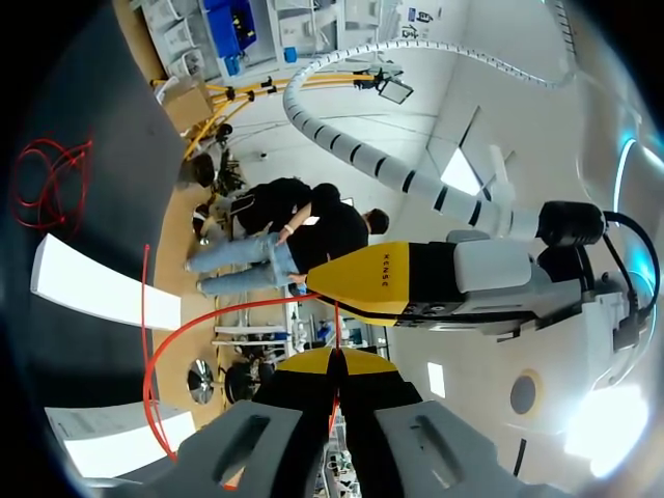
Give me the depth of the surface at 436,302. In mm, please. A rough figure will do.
74 mm.
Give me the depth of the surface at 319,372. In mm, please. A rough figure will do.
75 mm.
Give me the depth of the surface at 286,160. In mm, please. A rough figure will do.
2627 mm.
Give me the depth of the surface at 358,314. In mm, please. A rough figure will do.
109 mm.
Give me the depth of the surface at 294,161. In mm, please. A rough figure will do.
2674 mm.
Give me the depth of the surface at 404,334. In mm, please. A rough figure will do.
4537 mm.
